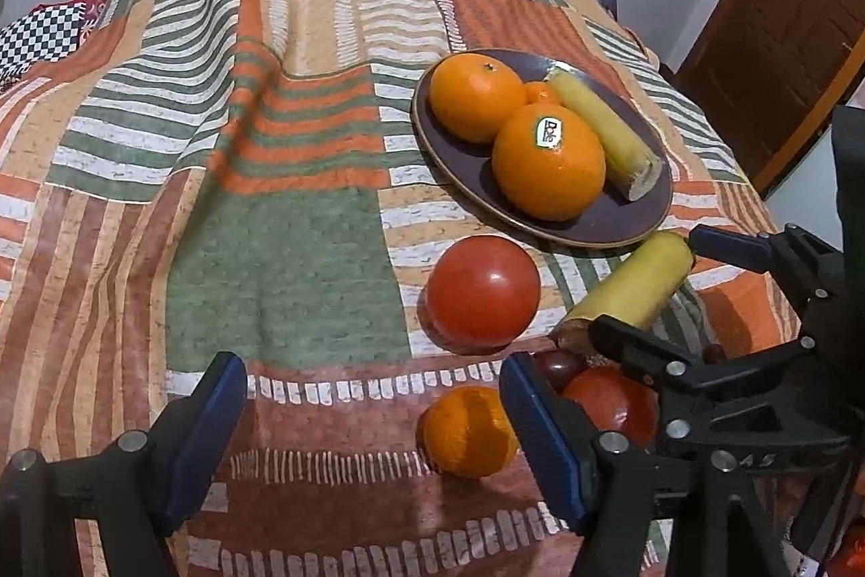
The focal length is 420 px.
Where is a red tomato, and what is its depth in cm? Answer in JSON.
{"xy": [484, 287], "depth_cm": 15.7}
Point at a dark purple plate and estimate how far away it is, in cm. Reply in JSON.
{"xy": [611, 224], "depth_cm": 22.6}
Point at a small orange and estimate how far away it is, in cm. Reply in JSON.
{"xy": [476, 93], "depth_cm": 22.6}
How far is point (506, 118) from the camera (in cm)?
23.2
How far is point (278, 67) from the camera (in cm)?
26.3
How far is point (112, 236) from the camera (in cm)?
19.3
